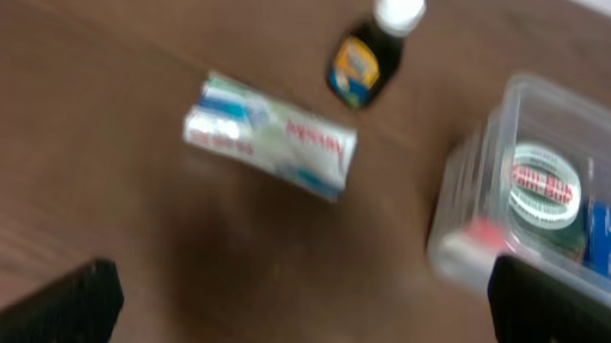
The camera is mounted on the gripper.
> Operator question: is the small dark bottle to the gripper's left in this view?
No
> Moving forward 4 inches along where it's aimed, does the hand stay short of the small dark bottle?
Yes
